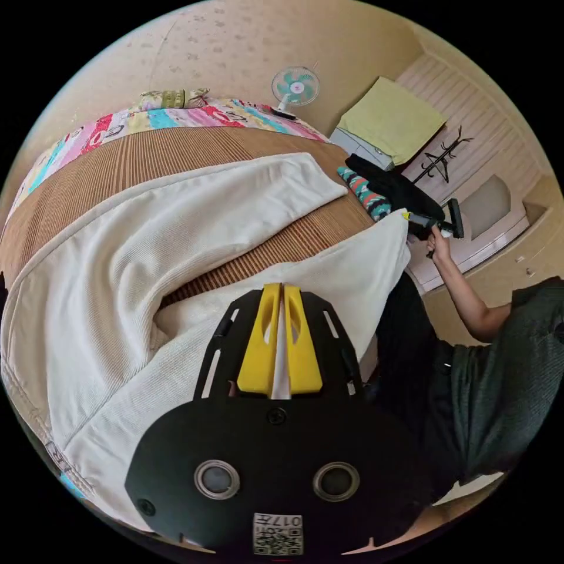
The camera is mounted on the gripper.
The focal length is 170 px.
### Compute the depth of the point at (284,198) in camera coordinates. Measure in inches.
About 17.1 inches.

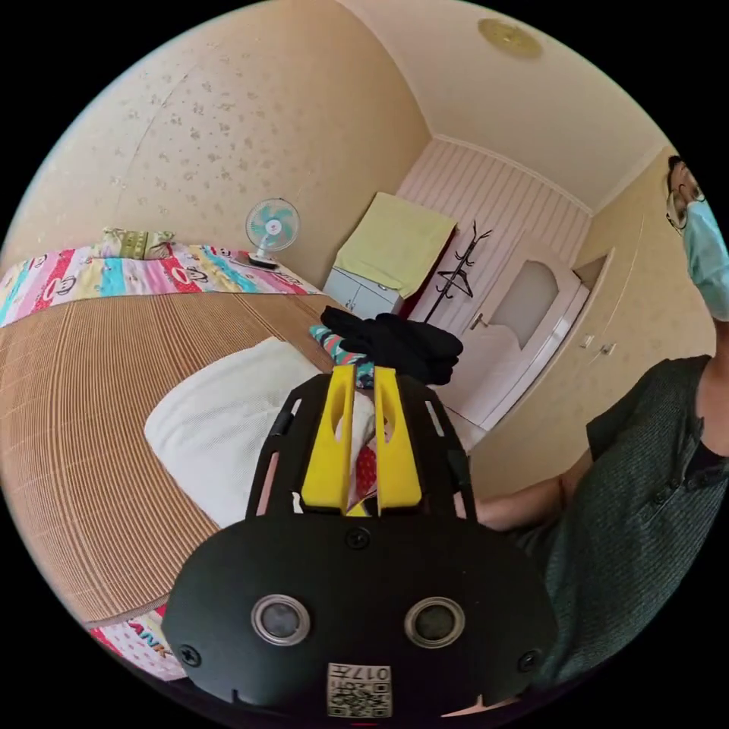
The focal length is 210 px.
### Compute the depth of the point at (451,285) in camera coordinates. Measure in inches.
About 89.3 inches.

